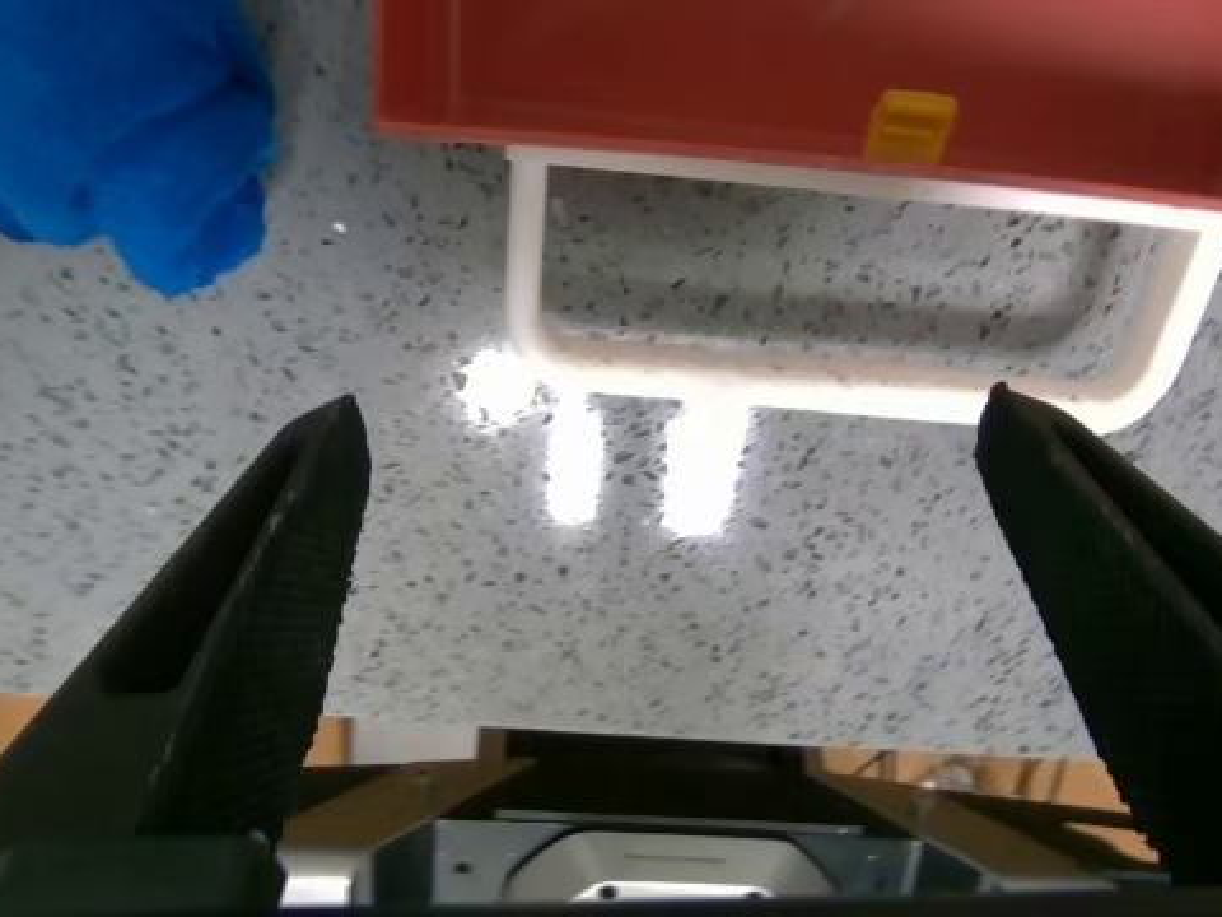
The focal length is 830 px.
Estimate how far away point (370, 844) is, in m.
0.313
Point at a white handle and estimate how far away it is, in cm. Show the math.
Position in the image: (650, 370)
Endpoints: (508, 263), (1198, 323)
Span in the image = √((1198 - 508)² + (323 - 263)²) = 693 px
Real span ≈ 14.8 cm
Distance = focal length · real span / span in the image = 830 · 14.8 / 693 = 17.7 cm
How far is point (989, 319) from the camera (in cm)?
21.0
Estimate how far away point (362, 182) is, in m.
0.193
